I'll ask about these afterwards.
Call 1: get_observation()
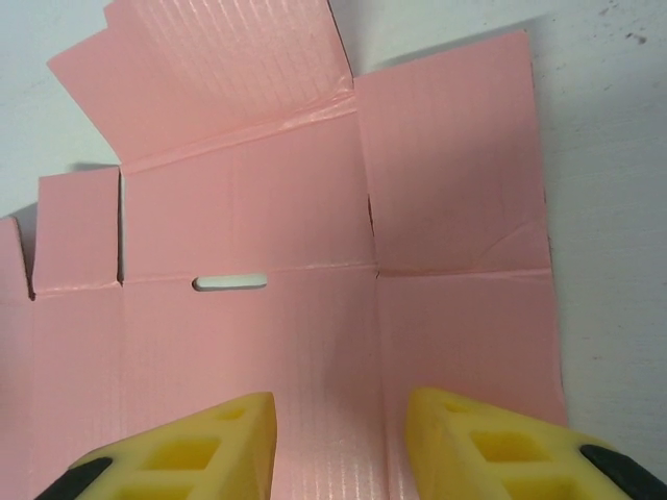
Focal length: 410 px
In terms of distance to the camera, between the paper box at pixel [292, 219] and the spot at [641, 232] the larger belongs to the paper box at pixel [292, 219].
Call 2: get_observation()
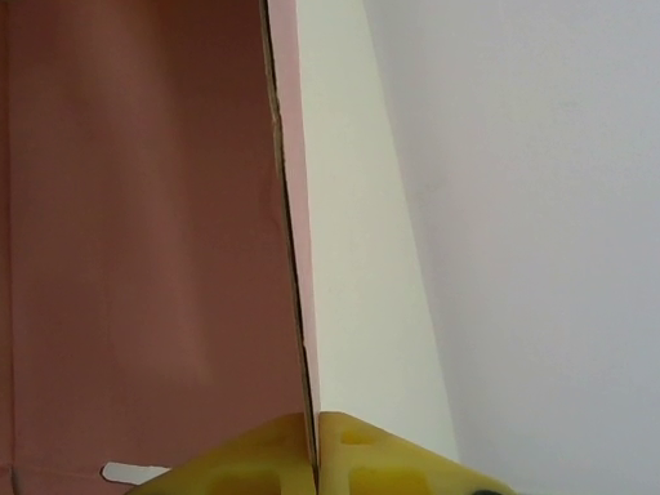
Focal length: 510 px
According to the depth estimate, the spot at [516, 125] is 466 millimetres from the camera.
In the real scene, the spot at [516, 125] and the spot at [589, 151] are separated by 66 millimetres, point to point.
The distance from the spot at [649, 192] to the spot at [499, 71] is 166 millimetres.
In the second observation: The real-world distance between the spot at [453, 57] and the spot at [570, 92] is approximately 105 millimetres.
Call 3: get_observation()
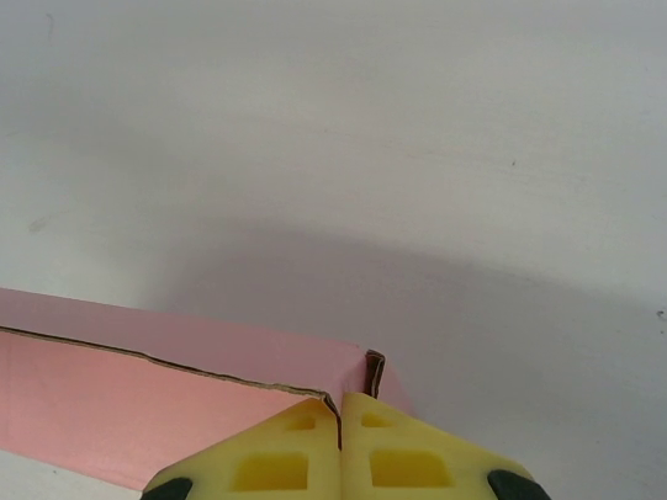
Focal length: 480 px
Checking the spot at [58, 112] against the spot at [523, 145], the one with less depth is the spot at [523, 145].
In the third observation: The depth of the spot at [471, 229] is 233 millimetres.
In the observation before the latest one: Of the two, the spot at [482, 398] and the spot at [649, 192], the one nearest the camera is the spot at [649, 192].
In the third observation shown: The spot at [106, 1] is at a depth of 399 millimetres.
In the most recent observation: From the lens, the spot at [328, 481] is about 64 millimetres away.
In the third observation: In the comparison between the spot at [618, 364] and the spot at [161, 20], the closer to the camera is the spot at [618, 364].
